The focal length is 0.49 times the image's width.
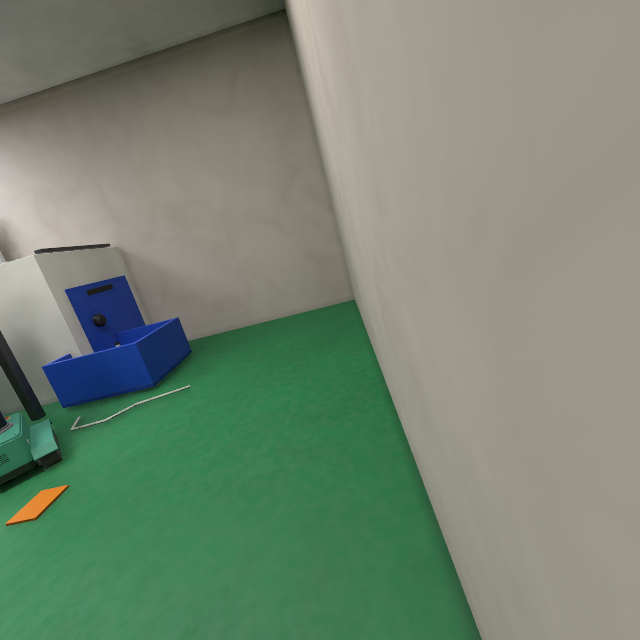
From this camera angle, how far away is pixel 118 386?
2.508 m

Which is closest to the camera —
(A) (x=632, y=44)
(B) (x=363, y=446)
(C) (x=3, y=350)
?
(A) (x=632, y=44)

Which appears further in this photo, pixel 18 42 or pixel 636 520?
pixel 18 42

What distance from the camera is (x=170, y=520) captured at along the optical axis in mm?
1154

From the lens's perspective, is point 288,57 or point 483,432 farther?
point 288,57

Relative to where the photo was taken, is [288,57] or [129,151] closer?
[288,57]

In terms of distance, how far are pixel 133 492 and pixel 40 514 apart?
40.2cm

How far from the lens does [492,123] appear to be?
0.576 ft

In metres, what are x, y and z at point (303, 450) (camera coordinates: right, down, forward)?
(-0.066, 0.525, 1.333)

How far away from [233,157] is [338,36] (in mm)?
3018

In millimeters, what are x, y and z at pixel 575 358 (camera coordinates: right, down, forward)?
(120, 18, 155)

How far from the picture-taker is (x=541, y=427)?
0.203m

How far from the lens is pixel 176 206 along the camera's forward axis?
338.8 centimetres

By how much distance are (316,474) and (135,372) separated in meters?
1.884

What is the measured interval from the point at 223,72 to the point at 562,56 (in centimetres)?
379.1

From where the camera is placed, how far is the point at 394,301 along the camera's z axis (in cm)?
69.2

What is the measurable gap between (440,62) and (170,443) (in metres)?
1.844

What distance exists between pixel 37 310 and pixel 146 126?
1962mm

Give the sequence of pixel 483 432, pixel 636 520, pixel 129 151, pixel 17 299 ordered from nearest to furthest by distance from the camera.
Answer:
pixel 636 520, pixel 483 432, pixel 17 299, pixel 129 151

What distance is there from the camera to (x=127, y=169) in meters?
3.303

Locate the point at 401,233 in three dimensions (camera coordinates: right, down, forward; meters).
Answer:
(0.114, -0.121, 0.464)

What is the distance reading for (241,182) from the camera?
331.2cm

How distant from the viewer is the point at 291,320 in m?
3.445
